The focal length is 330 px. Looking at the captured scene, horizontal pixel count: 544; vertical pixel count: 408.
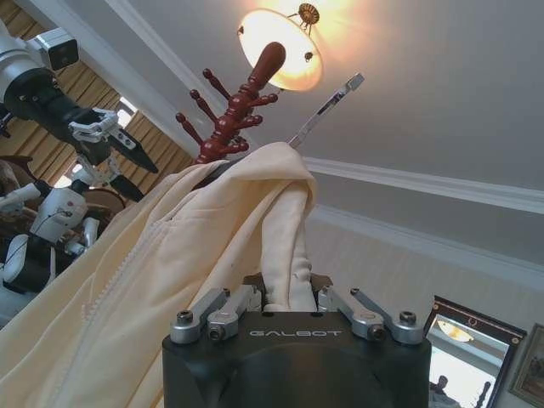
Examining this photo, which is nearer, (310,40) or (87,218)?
(310,40)

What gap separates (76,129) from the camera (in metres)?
0.373

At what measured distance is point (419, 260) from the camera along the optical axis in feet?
11.916

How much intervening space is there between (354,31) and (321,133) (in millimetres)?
1318

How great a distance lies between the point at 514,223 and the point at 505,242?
404mm

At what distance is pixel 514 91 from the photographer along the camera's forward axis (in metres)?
1.752

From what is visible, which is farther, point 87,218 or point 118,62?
point 118,62

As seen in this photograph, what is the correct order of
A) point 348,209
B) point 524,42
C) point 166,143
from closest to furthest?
point 524,42, point 348,209, point 166,143

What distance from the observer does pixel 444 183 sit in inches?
110.13

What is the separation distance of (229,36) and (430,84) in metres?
1.597

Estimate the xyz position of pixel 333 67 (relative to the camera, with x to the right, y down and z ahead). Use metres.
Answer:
(0.462, -0.981, 2.339)

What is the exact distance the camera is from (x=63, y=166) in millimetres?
4381

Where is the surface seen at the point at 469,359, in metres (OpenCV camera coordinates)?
(1.749, 1.328, 2.860)

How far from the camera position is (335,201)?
430.3 centimetres

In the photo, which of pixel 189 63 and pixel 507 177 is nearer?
pixel 507 177

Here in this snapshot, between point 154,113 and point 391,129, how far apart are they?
127.64 inches

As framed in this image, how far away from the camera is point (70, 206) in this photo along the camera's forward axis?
7.938ft

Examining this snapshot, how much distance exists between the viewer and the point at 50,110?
37.9 centimetres

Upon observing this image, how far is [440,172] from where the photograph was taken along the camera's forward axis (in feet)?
9.013

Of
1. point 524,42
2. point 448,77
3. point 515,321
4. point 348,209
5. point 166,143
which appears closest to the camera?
point 524,42

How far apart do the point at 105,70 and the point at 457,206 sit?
407.0 centimetres

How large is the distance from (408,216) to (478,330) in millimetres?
1217

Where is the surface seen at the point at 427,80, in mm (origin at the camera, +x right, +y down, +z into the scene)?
(966, -767, 2006)
